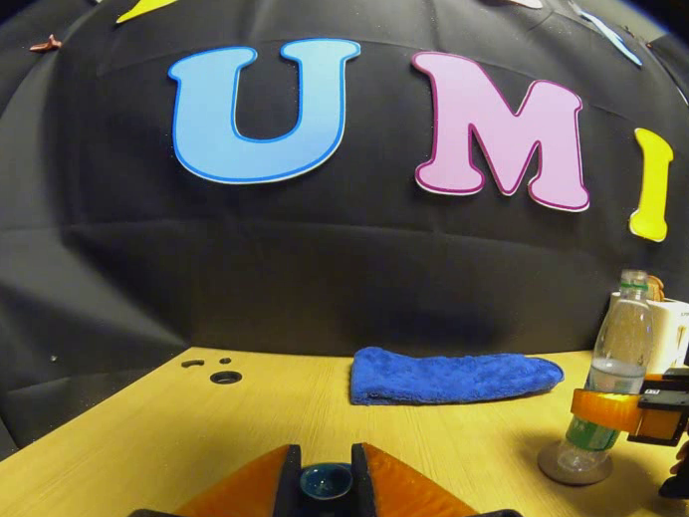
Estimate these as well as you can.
* **the lid located at (x=326, y=483) vs the spot at (x=460, y=407) closest:** The lid located at (x=326, y=483)
* **range to the spot at (x=534, y=389):** 0.384 metres
* **depth at the spot at (x=357, y=505):** 0.076 metres
